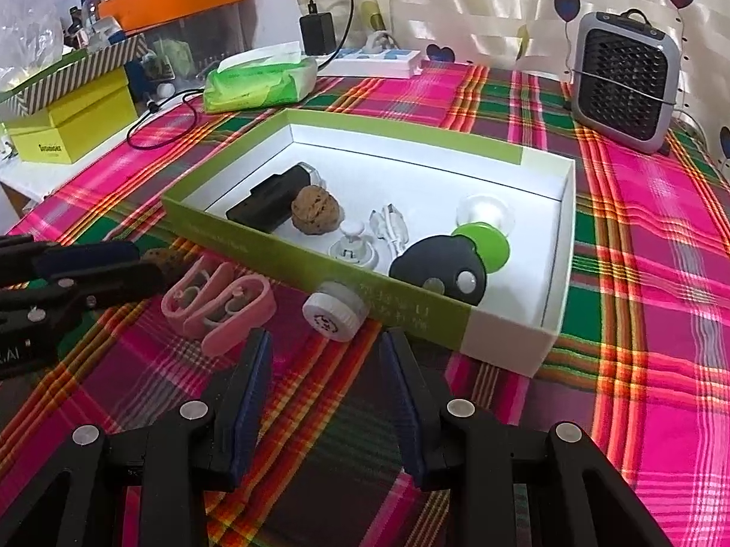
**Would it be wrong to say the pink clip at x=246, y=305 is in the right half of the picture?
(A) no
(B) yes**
B

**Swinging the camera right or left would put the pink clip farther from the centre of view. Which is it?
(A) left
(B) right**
B

